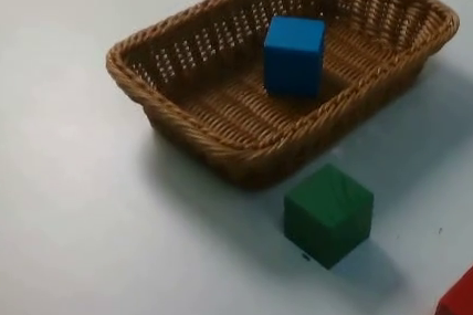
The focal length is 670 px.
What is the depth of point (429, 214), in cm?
57.0
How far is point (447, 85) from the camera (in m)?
0.690
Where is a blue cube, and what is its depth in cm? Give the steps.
Position in the image: (295, 39)
Edges: (290, 95), (296, 18)
Apparent size = sqrt((296 - 290)^2 + (95 - 18)^2) = 77 px
Actual size: about 7.2 cm
Depth = focal length * actual size / apparent size = 670 * 7.2 / 77 = 62.6 cm
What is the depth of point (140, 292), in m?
0.504
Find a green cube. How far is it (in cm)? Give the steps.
Position in the image: (329, 207)
Edges: (300, 248), (354, 181)
Apparent size = sqrt((354 - 300)^2 + (248 - 181)^2) = 86 px
Actual size: about 6.9 cm
Depth = focal length * actual size / apparent size = 670 * 6.9 / 86 = 53.8 cm
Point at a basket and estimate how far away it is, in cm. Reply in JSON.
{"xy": [192, 69], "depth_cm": 65.2}
